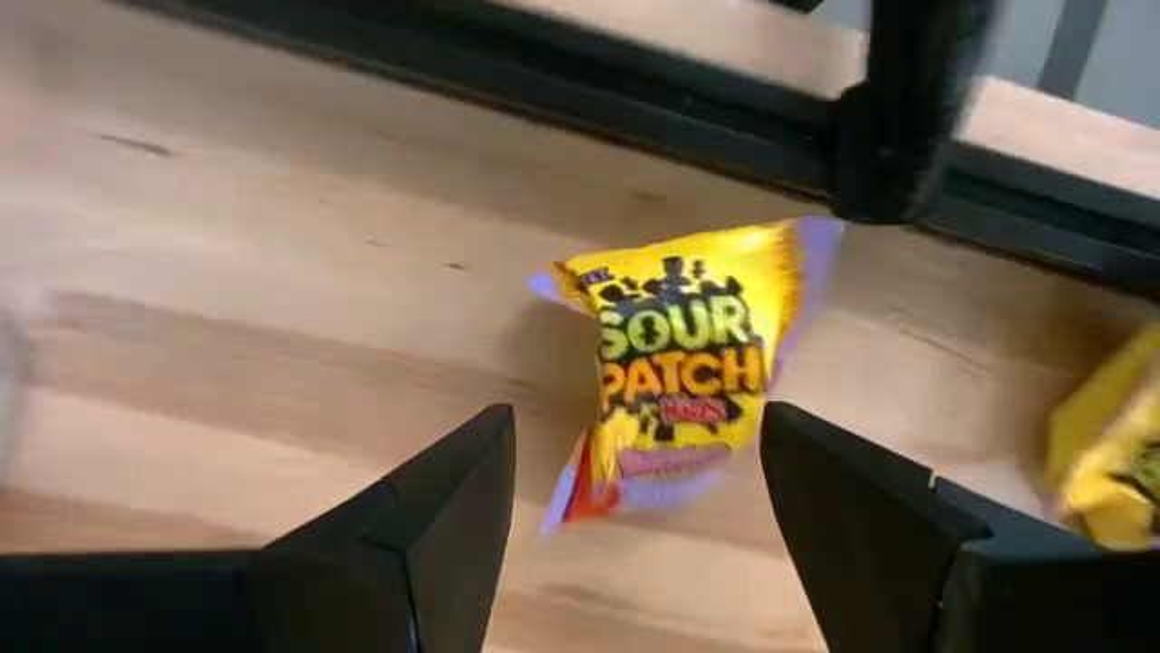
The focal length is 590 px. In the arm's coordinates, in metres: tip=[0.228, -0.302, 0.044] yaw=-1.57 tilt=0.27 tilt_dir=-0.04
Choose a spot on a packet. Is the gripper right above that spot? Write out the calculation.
Packet: at (695, 298)
Going straight down, the gripper lands at: (639, 403)
Offset right in the image ≈ 0.012 m
Offset up in the image ≈ 0.023 m
Image right, in the arm's axes = (cos(yaw), sin(yaw)) = (cos(-1.57), sin(-1.57)) = (0.001, -1.000)
Image up, in the arm's axes = (-sin(yaw), cos(yaw)) = (1.000, 0.001)
Move = offset right × image right + offset up × image up = 0.012 × (0.001, -1.000) + 0.023 × (1.000, 0.001) = (0.023, -0.012) m
Target = tip + move = (0.228, -0.302) + (0.023, -0.012) = (0.251, -0.314) m
Length of the move = √(0.023² + (-0.012)²) = 0.026 m
Lined up (within 0.02 m)? 0.026 ≥ 0.02, so no
